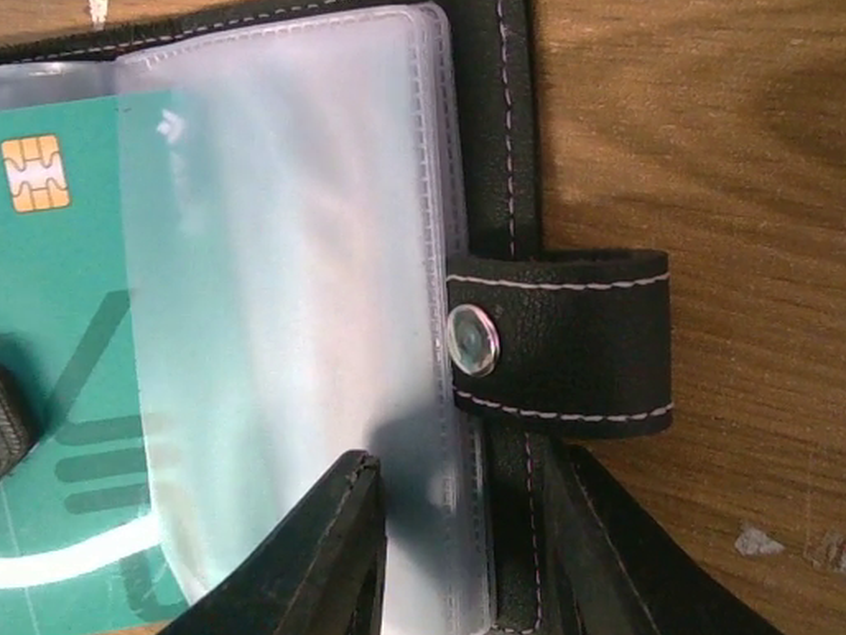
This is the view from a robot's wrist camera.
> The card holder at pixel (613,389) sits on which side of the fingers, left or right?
right
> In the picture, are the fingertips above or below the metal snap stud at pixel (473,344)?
Below
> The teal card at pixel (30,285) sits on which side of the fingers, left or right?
left
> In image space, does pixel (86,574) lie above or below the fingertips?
Below
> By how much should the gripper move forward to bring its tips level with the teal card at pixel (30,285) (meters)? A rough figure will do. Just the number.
0.02
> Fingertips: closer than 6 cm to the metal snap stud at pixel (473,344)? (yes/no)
Yes
